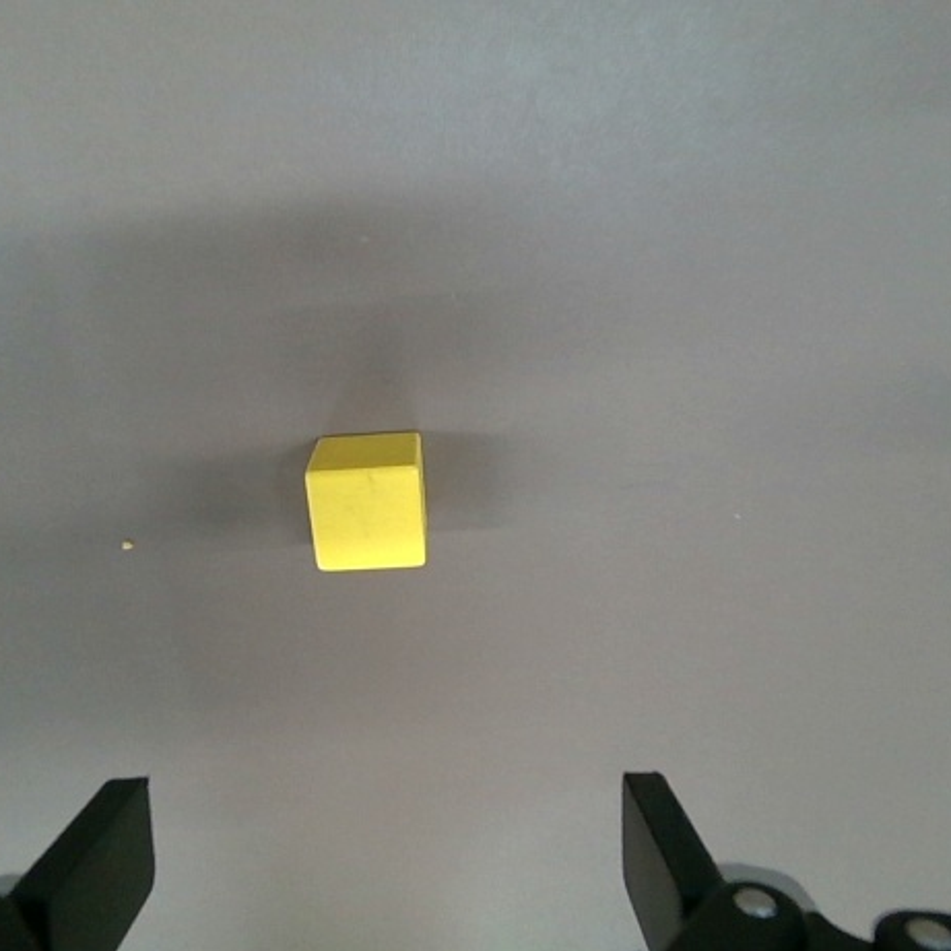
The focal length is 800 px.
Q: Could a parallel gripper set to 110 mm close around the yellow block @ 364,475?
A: yes
